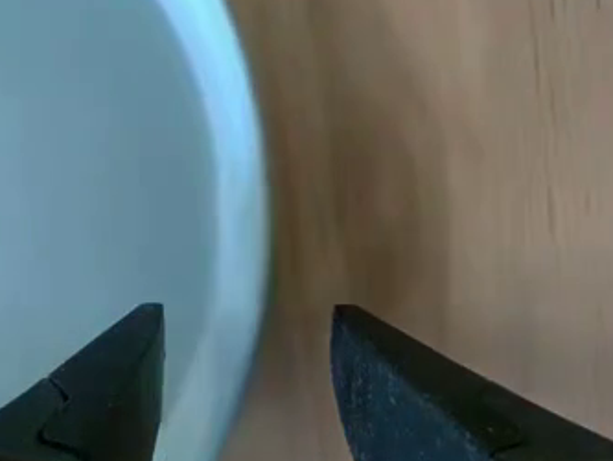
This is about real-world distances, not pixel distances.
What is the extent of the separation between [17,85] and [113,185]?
0.094 feet

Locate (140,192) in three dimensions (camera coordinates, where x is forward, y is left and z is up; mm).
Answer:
(112, 32, 7)

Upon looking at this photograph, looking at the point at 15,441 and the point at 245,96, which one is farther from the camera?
the point at 245,96

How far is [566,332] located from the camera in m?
0.113

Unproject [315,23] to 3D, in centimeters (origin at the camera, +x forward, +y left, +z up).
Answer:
(11.2, -0.1, 3.8)

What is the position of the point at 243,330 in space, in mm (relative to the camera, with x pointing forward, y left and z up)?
(112, 12, -19)

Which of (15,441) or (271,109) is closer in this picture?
(15,441)

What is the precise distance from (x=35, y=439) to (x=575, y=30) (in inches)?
4.15

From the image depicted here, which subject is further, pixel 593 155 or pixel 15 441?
pixel 593 155

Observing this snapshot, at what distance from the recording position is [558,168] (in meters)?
0.111

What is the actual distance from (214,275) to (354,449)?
3.9cm

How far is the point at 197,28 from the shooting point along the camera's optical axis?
0.107 metres

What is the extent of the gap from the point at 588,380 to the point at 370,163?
53 millimetres

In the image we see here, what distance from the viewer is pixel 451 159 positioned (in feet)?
0.367

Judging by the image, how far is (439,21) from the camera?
0.363ft

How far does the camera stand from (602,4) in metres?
0.110

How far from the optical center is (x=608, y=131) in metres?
0.111

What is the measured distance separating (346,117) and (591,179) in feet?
0.140

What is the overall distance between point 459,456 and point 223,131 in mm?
67

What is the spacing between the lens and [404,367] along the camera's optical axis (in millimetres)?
82

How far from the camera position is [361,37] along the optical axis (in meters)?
0.111
